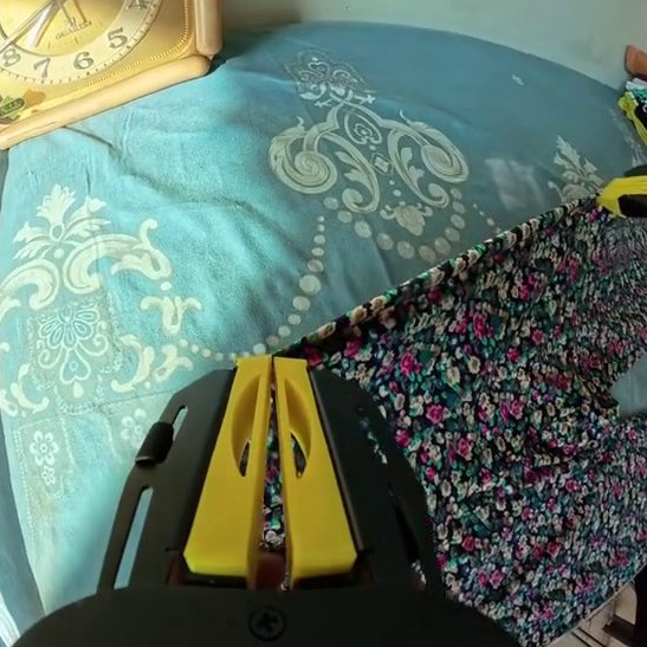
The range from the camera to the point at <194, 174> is 13 inches.
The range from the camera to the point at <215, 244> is 13 inches.
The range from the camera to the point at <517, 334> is 13 inches.
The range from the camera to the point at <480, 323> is 13 inches.
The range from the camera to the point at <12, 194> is 12 inches.
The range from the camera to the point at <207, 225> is 13 inches.
